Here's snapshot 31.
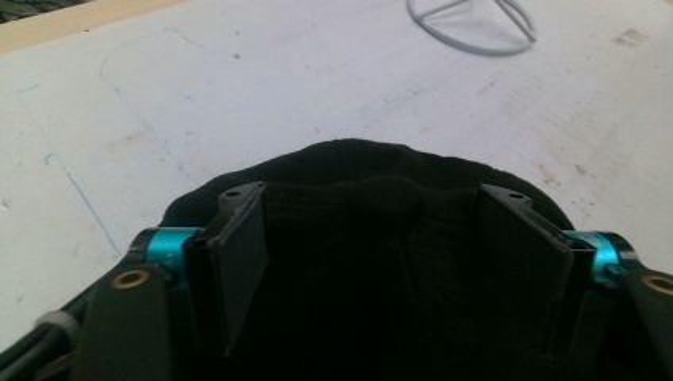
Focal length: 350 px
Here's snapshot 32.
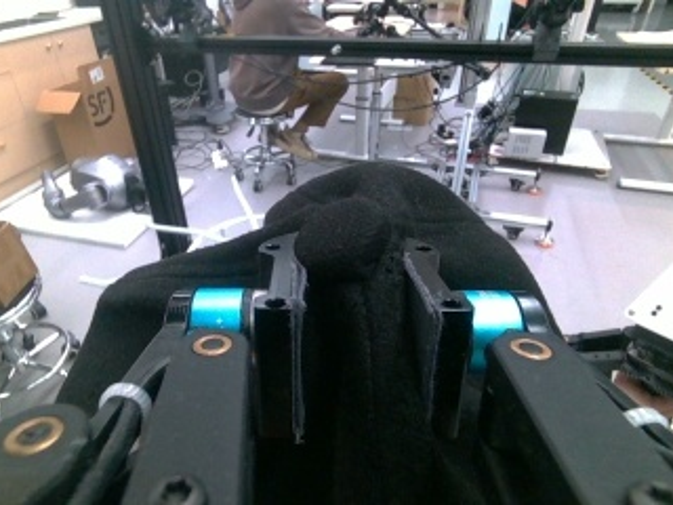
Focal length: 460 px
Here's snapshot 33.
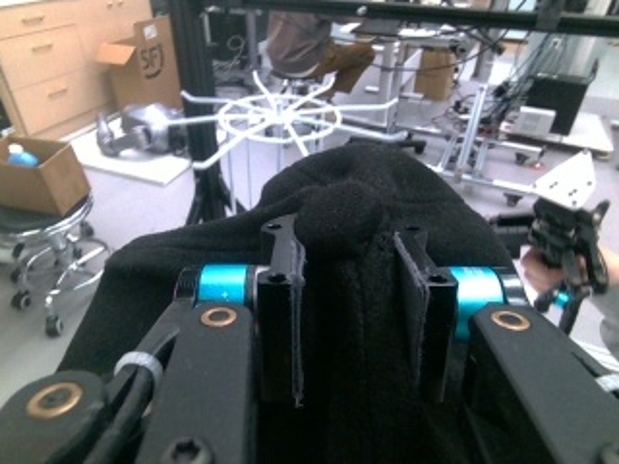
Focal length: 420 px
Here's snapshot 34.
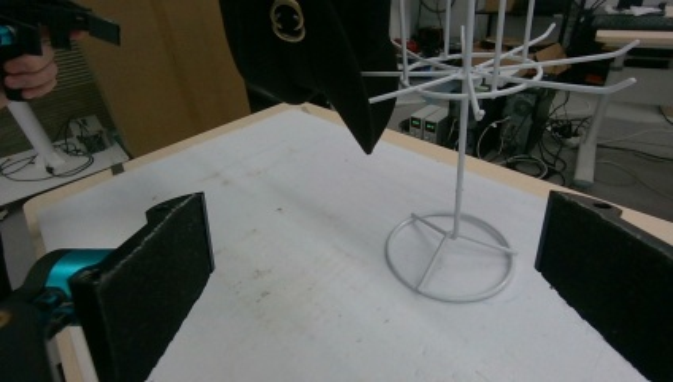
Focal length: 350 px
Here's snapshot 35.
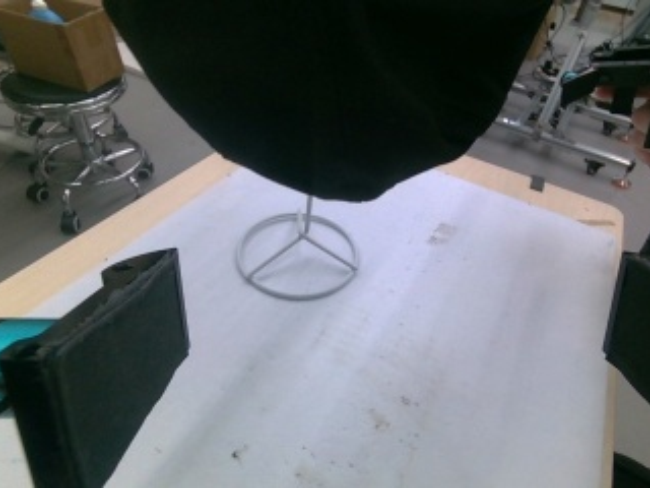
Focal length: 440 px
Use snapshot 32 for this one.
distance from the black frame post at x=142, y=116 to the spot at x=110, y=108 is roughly 1697 millimeters
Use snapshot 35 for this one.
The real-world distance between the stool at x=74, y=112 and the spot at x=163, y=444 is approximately 1168 millimeters.
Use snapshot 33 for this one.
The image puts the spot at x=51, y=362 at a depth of 1339 millimeters.
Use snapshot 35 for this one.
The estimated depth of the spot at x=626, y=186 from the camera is 1885 millimeters.
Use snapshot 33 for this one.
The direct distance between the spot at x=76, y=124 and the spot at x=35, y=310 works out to 1733 millimeters.
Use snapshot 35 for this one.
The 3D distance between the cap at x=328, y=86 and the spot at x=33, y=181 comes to 1729 millimeters.
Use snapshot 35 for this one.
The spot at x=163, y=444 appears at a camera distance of 342 millimeters.
